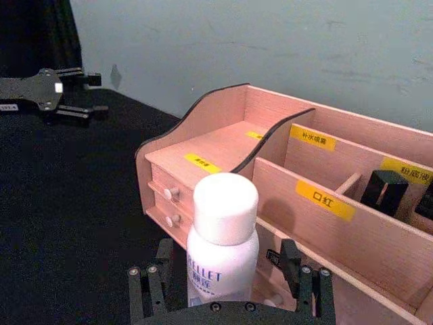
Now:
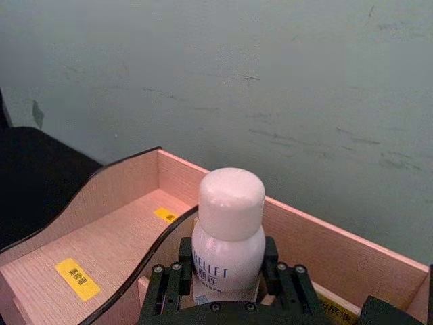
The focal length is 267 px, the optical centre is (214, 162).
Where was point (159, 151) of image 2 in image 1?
[248, 86]
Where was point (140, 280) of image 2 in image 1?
[257, 158]
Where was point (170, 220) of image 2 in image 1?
[259, 138]
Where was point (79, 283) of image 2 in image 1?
[204, 165]
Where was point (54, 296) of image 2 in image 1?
[190, 170]
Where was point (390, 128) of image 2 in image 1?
out of view
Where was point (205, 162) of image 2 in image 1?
hidden
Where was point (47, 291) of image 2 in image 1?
[184, 168]
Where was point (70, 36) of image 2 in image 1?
[158, 0]
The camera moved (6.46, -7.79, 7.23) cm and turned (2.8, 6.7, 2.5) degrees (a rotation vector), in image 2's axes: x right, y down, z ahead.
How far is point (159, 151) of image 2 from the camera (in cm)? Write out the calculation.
Match in image 1: (248, 86)
Lens distortion: small
Without the rotation = (248, 86) rotated by (-2.8, -6.7, -2.5) degrees = (213, 100)
Disparity in x = 213 - 159 = 54 px
Pixels from centre = 213 - 214 = -1 px
Depth = (focal length * move right - pixels from centre * move ahead) / disparity = (267 * 6.46 - (-1) * 7.23) / 54 = (1724.82 - (-7.23)) / 54 = 1732.05 / 54 = 32.1 cm
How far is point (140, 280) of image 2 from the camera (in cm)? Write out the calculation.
Match in image 1: (257, 158)
Lens distortion: small
Without the rotation = (257, 158) rotated by (-2.8, -6.7, -2.5) degrees = (226, 170)
Disparity in y = 170 - 280 = -110 px
Pixels from centre = 170 - 162 = 8 px
Depth = (focal length * move down - pixels from centre * move ahead) / disparity = (267 * (-7.79) - 8 * 7.23) / (-110) = (-2079.93 - 57.84) / (-110) = -2137.77 / (-110) = 19.4 cm
